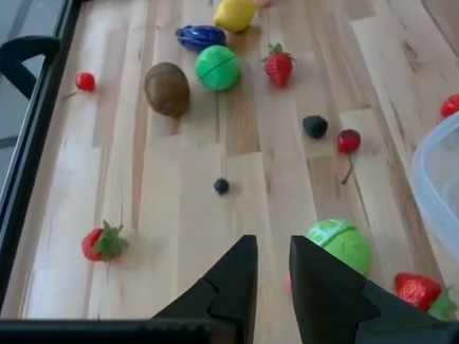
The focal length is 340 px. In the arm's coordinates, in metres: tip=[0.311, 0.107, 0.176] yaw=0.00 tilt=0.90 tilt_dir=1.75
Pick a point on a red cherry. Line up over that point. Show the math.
Red cherry: pixel (458, 102)
Going straight down, the gripper lands at: (314, 336)
Offset right in the image ≈ 0.158 m
Offset up in the image ≈ 0.205 m
Image right, in the arm's axes = (cos(yaw), sin(yaw)) = (cos(0.00), sin(0.00)) = (1.000, 0.000)
Image up, in the arm's axes = (-sin(yaw), cos(yaw)) = (0.000, 1.000)
Move = offset right × image right + offset up × image up = 0.158 × (1.000, 0.000) + 0.205 × (0.000, 1.000) = (0.158, 0.205) m
New position = tip + move = (0.311, 0.107) + (0.158, 0.205) = (0.469, 0.312) m
Distance to move = √(0.158² + 0.205²) = 0.259 m
Lined up before the move (within 0.02 m)? 0.259 ≥ 0.02, so no
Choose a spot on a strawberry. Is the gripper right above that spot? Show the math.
Strawberry: pixel (279, 59)
Going straight down, the gripper lands at: (314, 336)
Offset right in the image ≈ -0.010 m
Offset up in the image ≈ 0.283 m
Image right, in the arm's axes = (cos(yaw), sin(yaw)) = (cos(0.00), sin(0.00)) = (1.000, 0.000)
Image up, in the arm's axes = (-sin(yaw), cos(yaw)) = (0.000, 1.000)
Move = offset right × image right + offset up × image up = -0.010 × (1.000, 0.000) + 0.283 × (0.000, 1.000) = (-0.010, 0.283) m
New position = tip + move = (0.311, 0.107) + (-0.010, 0.283) = (0.301, 0.390) m
Distance to move = √((-0.010)² + 0.283²) = 0.283 m
Lined up (within 0.02 m)? 0.283 ≥ 0.02, so no
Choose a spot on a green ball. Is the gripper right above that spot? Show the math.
Green ball: pixel (216, 59)
Going straight down, the gripper lands at: (314, 336)
Offset right in the image ≈ -0.079 m
Offset up in the image ≈ 0.283 m
Image right, in the arm's axes = (cos(yaw), sin(yaw)) = (cos(0.00), sin(0.00)) = (1.000, 0.000)
Image up, in the arm's axes = (-sin(yaw), cos(yaw)) = (0.000, 1.000)
Move = offset right × image right + offset up × image up = -0.079 × (1.000, 0.000) + 0.283 × (0.000, 1.000) = (-0.079, 0.283) m
New position = tip + move = (0.311, 0.107) + (-0.079, 0.283) = (0.232, 0.390) m
Distance to move = √((-0.079)² + 0.283²) = 0.294 m
Lined up (within 0.02 m)? 0.294 ≥ 0.02, so no
